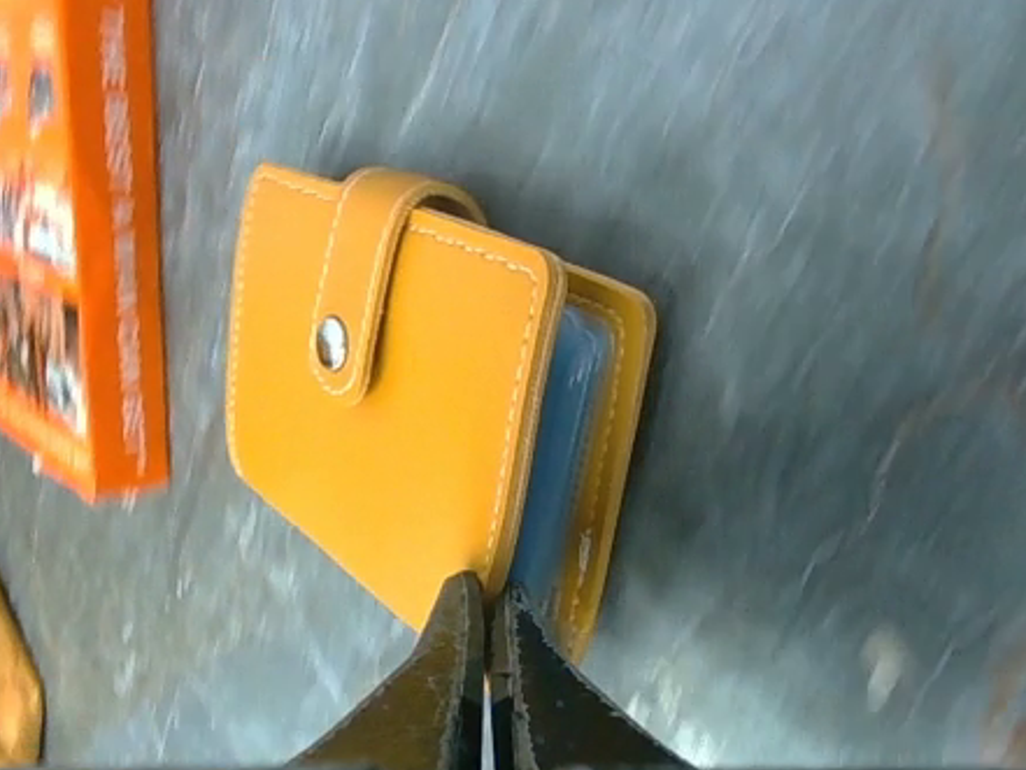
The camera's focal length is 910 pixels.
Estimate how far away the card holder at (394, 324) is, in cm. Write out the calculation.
True size ≈ 7.5 cm
Edges: (385, 604), (464, 191)
Apparent size = sqrt((464 - 385)^2 + (604 - 191)^2) = 420 px
Distance = focal length * true size / apparent size = 910 * 7.5 / 420 = 16.2 cm
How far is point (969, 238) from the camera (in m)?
0.109
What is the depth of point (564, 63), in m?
0.147
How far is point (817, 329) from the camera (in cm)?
12.5
